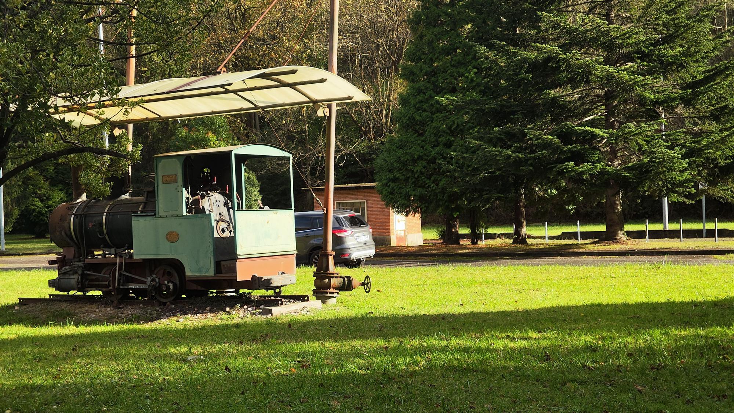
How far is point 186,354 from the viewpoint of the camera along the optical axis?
8.09 m

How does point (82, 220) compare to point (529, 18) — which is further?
point (529, 18)

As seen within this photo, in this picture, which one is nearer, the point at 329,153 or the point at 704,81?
the point at 329,153

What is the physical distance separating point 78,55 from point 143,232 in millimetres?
4556

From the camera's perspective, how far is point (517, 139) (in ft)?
81.9

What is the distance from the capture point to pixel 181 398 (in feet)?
20.0

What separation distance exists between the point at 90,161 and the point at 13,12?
12.3 feet

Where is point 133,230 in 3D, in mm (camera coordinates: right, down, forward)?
(-4182, 426, 12586)

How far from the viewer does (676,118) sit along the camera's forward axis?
26.3m

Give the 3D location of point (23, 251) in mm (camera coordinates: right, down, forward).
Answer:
(-18483, 2430, 37906)

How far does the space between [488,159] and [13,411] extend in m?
19.9

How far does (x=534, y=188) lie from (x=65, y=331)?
20.2 metres

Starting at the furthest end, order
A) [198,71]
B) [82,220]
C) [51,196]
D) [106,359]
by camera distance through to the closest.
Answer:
[51,196] > [198,71] > [82,220] > [106,359]

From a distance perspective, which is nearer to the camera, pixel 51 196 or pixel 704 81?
pixel 704 81

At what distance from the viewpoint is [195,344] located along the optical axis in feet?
28.9

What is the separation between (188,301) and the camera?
1285 centimetres

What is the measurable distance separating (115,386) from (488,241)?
29.4 meters

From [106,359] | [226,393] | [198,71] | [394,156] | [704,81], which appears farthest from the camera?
[198,71]

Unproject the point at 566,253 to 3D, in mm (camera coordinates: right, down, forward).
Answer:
(6927, 1619, 24453)

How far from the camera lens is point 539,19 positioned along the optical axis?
26.7m

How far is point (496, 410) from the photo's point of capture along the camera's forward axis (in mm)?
5457

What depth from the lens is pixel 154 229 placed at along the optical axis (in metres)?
12.3

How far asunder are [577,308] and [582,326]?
1.87 m
